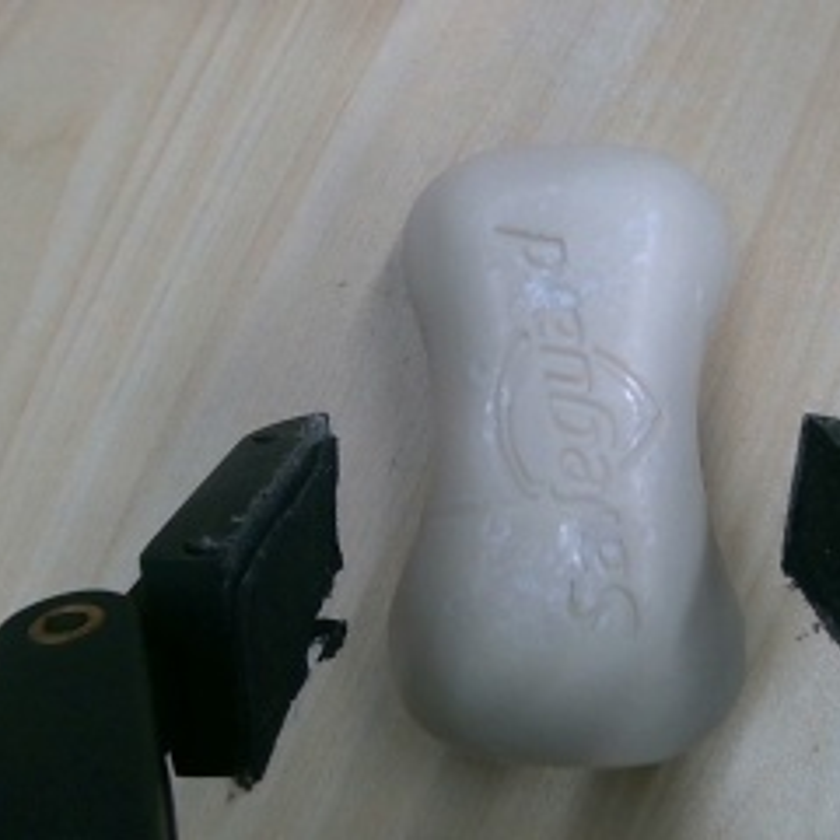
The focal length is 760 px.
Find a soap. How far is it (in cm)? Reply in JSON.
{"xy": [568, 351], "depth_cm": 10.6}
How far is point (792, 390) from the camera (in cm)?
13.2
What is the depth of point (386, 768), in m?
0.13
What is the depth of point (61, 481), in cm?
14.0
